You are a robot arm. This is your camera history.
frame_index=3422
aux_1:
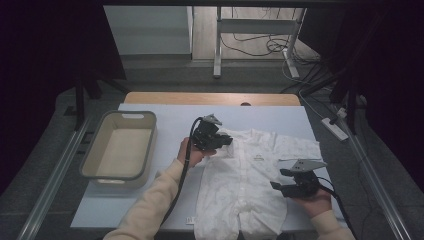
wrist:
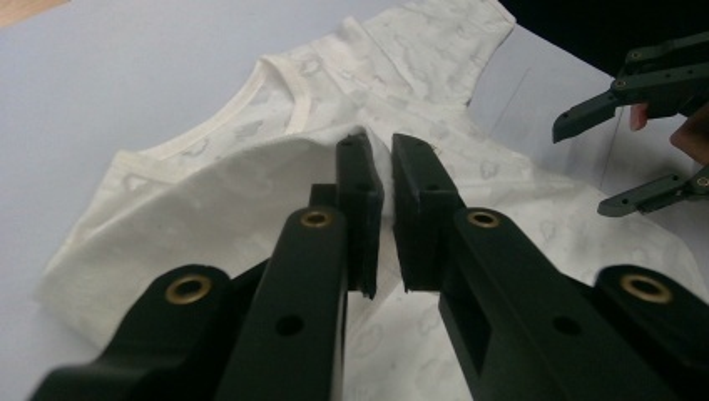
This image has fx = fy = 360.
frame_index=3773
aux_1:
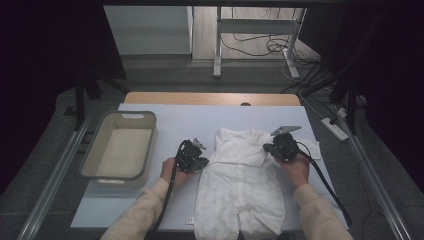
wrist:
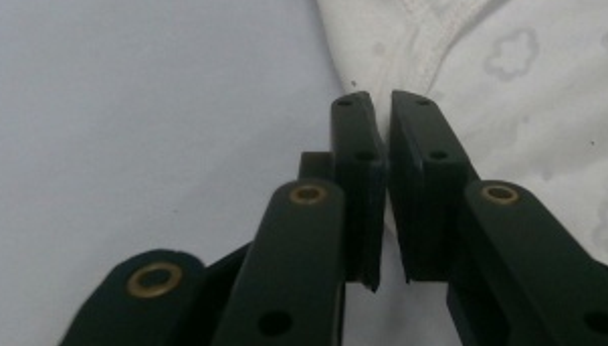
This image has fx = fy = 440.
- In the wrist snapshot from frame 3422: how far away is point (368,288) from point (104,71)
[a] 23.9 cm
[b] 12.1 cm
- [a] 23.9 cm
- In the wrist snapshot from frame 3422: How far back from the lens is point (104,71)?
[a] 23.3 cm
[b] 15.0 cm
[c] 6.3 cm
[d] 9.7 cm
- [a] 23.3 cm
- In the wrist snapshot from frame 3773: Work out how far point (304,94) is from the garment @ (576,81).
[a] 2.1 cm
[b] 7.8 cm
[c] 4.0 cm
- [b] 7.8 cm
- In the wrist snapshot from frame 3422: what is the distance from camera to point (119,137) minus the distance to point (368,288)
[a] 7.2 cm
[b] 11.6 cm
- [b] 11.6 cm
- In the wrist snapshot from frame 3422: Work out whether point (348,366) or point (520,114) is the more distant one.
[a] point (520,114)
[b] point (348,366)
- [a] point (520,114)
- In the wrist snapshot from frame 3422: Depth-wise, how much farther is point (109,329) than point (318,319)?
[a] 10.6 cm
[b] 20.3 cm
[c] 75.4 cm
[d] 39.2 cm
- [a] 10.6 cm
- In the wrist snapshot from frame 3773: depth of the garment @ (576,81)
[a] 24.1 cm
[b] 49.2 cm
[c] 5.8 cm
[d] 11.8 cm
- [d] 11.8 cm
